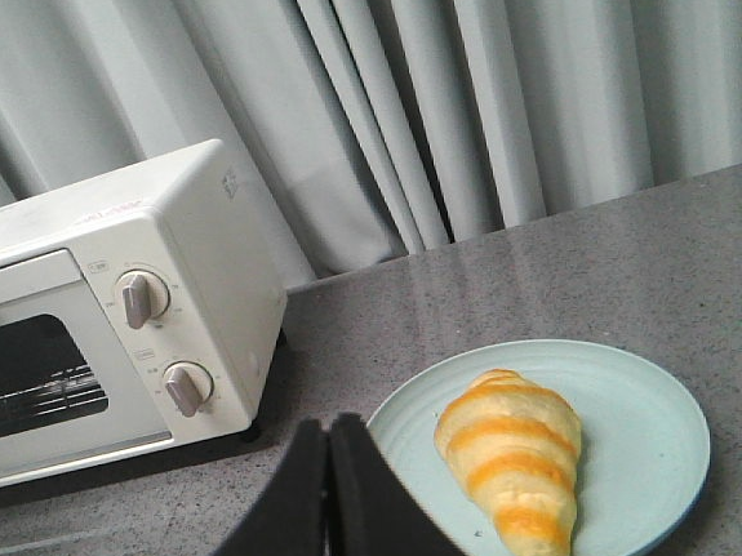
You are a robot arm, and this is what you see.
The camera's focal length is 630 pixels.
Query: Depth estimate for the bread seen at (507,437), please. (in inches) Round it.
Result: Approximately 14 inches
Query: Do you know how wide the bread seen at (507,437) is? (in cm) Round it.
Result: Approximately 9 centimeters
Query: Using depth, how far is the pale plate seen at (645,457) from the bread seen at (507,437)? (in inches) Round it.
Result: Approximately 3 inches
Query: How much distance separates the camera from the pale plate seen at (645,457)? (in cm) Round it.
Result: Approximately 35 centimeters
